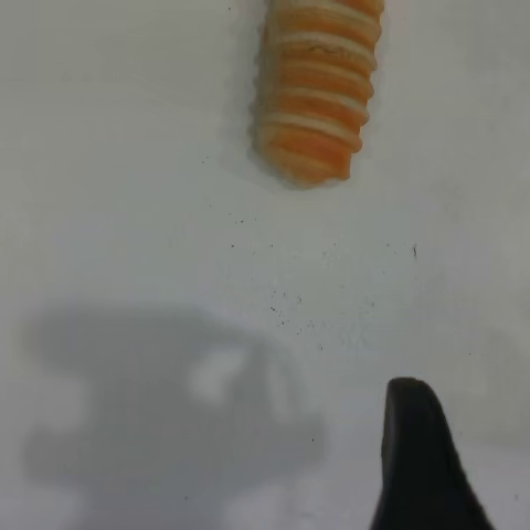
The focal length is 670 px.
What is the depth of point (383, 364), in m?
0.385
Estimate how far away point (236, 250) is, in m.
0.377
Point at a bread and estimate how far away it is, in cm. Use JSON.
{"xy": [316, 88], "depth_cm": 35.2}
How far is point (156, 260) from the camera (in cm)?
36.9
